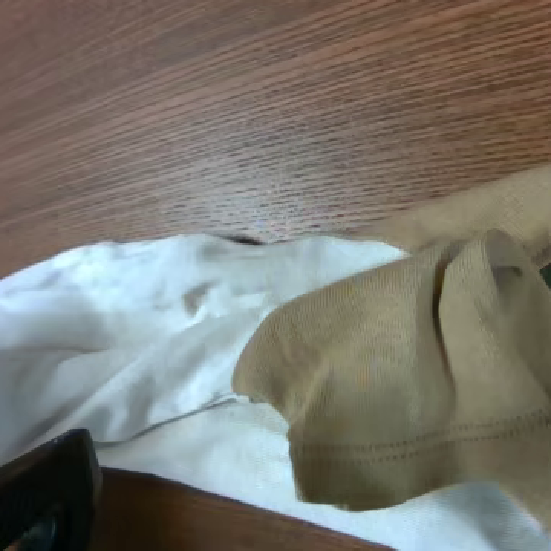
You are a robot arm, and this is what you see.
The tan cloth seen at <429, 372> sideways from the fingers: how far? 2.1 cm to the right
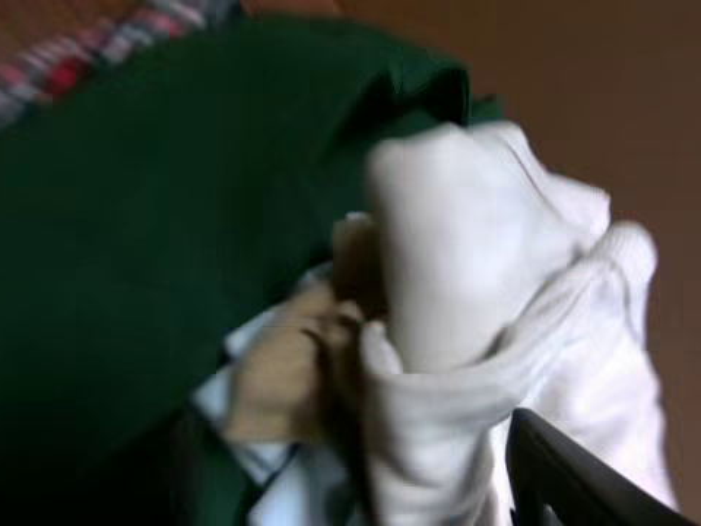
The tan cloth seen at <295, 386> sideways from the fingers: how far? 1.2 cm to the left
